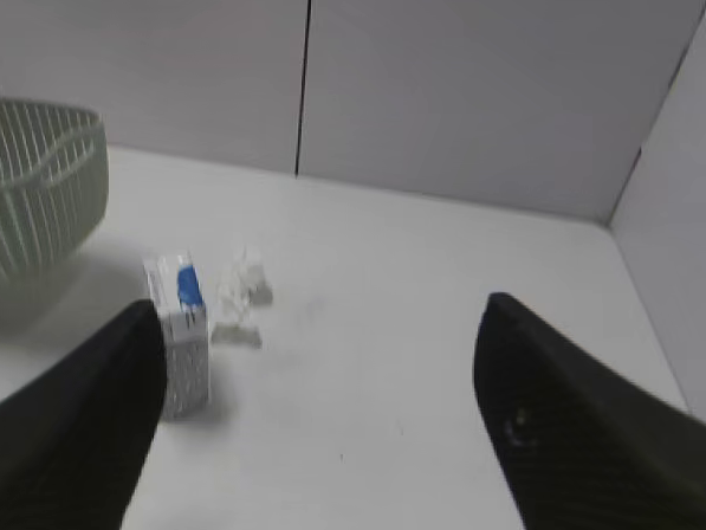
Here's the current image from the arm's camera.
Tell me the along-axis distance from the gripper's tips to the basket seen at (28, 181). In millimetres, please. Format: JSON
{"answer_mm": 301}
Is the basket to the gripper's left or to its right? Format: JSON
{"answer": "left"}
